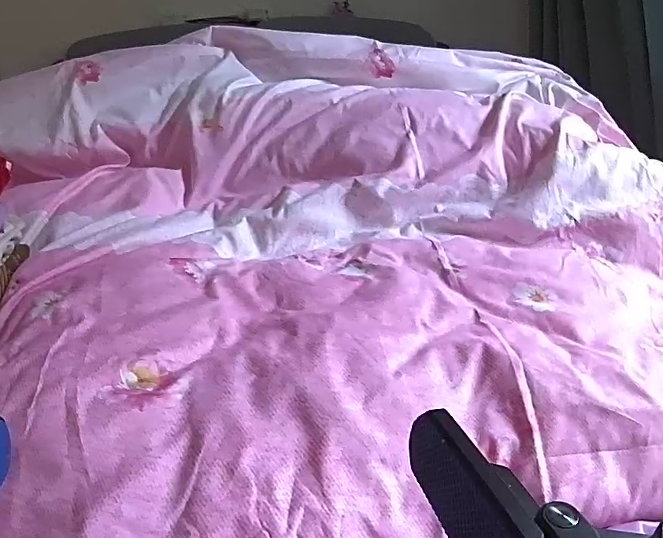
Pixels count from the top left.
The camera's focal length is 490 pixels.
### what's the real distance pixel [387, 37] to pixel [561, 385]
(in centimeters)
Around 203.8 centimeters

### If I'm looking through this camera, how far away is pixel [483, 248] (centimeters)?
Around 66.8 centimeters

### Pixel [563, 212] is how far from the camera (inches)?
Around 27.1 inches

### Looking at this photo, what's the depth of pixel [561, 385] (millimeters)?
Around 428 millimeters

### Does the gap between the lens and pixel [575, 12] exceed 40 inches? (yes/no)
Yes

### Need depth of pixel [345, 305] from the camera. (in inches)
Around 20.6 inches

